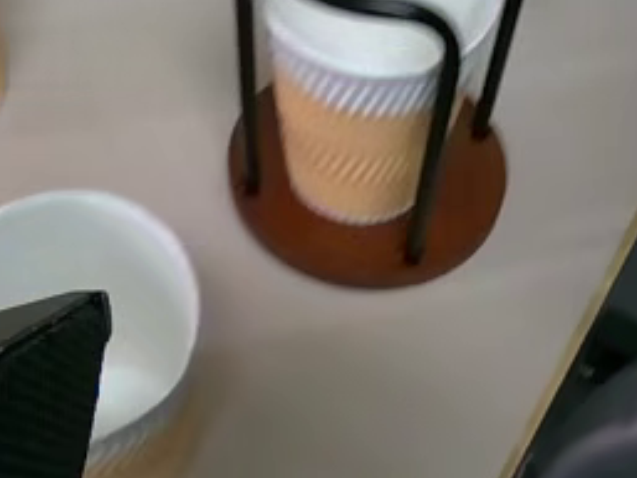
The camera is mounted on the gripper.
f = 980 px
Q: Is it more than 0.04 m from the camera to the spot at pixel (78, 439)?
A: yes
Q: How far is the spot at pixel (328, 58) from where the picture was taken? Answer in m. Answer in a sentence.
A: Seen from the camera, the spot at pixel (328, 58) lies at a depth of 0.280 m.
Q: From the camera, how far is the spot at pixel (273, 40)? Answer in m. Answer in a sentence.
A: From the viewpoint of this photo, the spot at pixel (273, 40) is 0.289 m away.
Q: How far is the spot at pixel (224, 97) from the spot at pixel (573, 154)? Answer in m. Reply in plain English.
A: Straight-line distance, the spot at pixel (224, 97) to the spot at pixel (573, 154): 0.139 m.
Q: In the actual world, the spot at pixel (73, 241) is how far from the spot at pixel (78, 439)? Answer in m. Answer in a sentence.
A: Between the spot at pixel (73, 241) and the spot at pixel (78, 439), the distance is 0.179 m.
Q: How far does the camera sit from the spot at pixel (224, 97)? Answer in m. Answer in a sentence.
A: Relative to the camera, the spot at pixel (224, 97) sits at a depth of 0.391 m.
